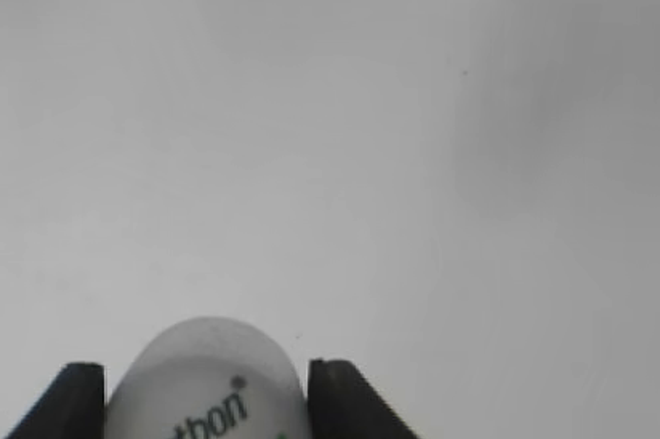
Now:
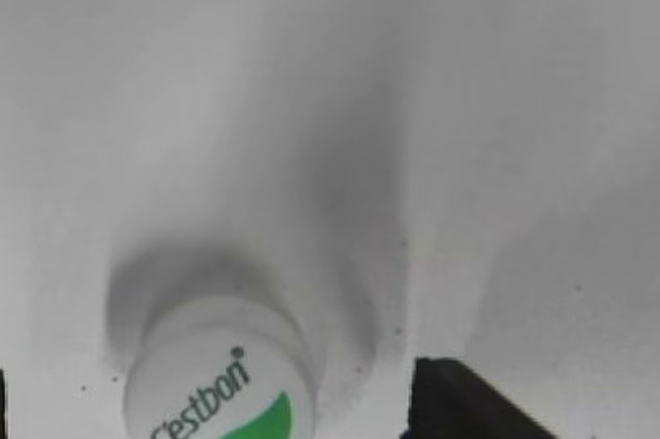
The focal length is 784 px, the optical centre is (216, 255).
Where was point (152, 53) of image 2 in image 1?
out of view
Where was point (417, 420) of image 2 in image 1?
on the gripper
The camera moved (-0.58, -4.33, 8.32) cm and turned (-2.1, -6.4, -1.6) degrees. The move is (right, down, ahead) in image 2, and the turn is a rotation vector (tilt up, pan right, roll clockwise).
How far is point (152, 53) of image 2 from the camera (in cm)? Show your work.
In image 1: out of view, so can't triangulate
Estimated depth ≈ 11.3 cm
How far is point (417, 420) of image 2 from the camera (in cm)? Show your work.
In image 1: it moves with the camera, so can't triangulate
Estimated depth ≈ 11.5 cm
